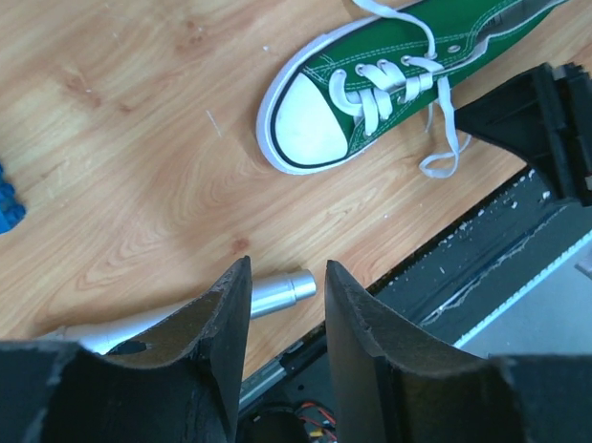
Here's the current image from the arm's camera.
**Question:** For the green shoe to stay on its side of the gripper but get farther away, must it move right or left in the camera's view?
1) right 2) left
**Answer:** 1)

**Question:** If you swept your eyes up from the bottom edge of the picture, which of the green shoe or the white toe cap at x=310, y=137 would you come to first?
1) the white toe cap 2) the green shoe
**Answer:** 1)

